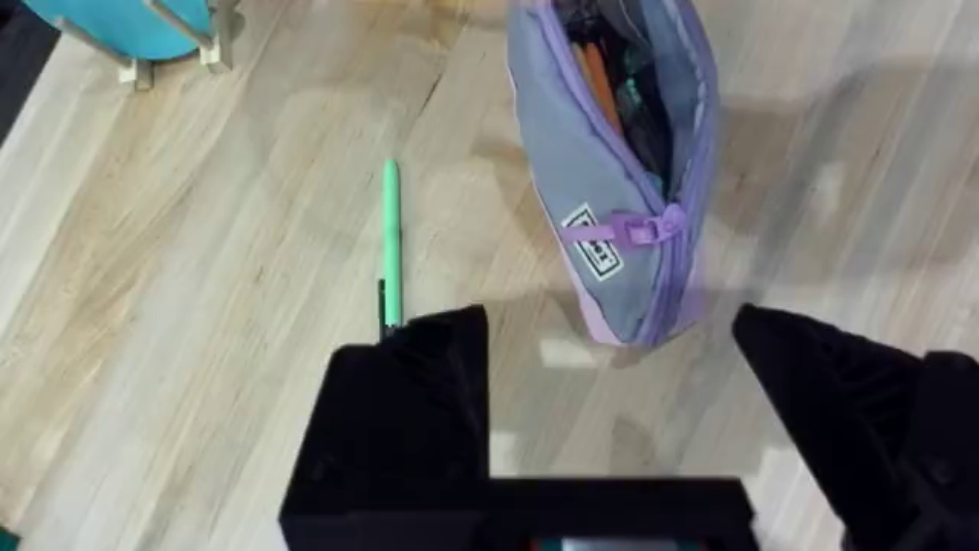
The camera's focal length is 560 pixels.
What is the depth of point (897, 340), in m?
0.315
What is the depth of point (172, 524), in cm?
37.8
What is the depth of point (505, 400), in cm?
34.9
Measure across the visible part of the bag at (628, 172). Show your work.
Physical size: about 9.4 cm
Edge pixels: (533, 172), (713, 172)
Apparent size = 713 - 533 = 180 px
